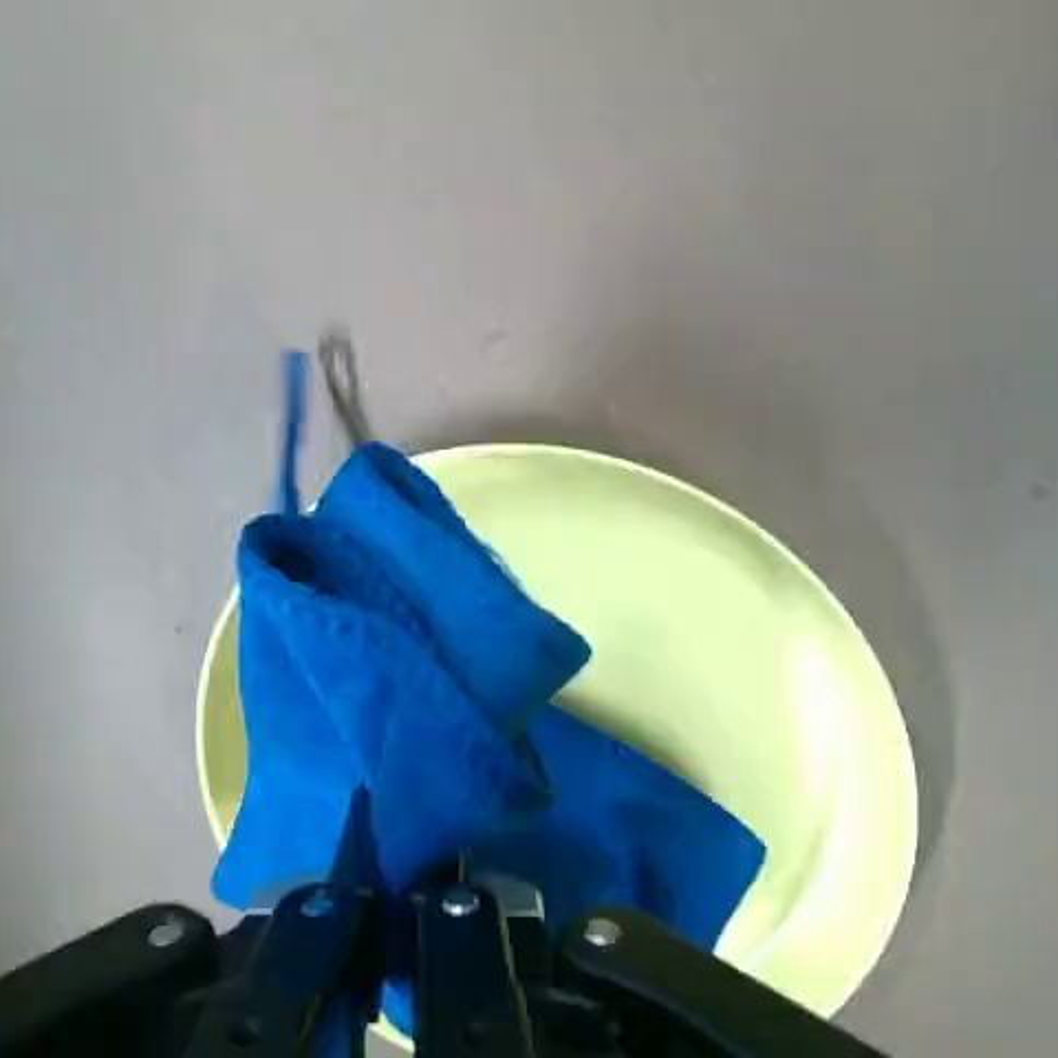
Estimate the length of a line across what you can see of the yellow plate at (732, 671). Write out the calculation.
Physical span: about 13.7 cm
Edge pixels: (572, 450), (885, 943)
Span in the image = sqrt((885 - 572)^2 + (943 - 450)^2) = 584 px
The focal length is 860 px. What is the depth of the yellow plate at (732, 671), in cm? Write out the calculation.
Depth = focal length * physical span / span in the image = 860 * 13.7 / 584 = 20.2 cm
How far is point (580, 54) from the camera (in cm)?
18.6
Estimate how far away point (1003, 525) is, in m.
0.188
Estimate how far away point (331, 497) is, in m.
0.141
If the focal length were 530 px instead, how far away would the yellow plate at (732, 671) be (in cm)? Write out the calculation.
Depth = focal length * physical span / span in the image = 530 * 13.7 / 584 = 12.4 cm
